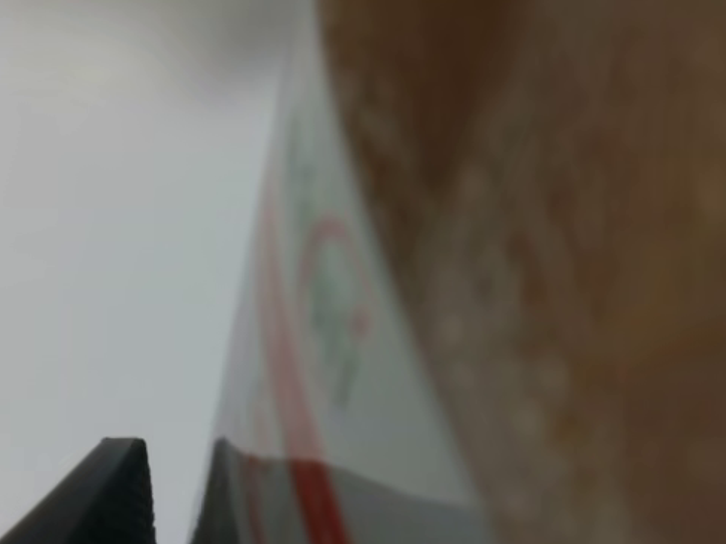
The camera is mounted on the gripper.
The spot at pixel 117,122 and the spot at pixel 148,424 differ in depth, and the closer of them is the spot at pixel 117,122.
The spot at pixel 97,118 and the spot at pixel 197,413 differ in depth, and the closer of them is the spot at pixel 97,118.
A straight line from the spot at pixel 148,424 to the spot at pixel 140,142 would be 8.2 cm long.
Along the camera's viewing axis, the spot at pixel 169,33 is 16.2 cm out.
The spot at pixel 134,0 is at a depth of 15.4 cm.
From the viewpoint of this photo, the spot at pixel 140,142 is 17.3 cm away.
